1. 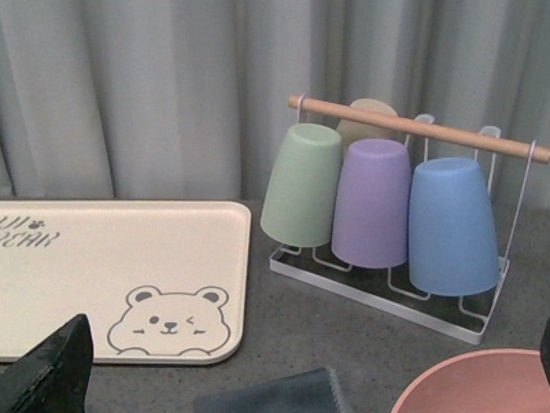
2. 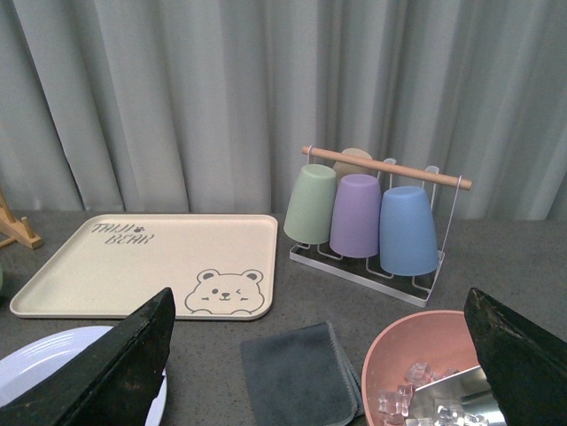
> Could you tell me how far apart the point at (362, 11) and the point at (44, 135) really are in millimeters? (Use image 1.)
422
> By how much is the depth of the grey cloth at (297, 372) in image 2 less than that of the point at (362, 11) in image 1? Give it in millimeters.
250
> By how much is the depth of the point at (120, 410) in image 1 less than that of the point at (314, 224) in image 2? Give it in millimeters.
90
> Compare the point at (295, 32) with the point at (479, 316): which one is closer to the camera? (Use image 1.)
point at (479, 316)
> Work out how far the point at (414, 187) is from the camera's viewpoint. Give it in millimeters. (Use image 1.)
479
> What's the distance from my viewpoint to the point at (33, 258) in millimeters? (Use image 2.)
619
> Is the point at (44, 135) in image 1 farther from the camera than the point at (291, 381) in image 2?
yes
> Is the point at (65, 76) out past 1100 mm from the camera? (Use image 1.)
no
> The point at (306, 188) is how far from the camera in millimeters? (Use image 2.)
521
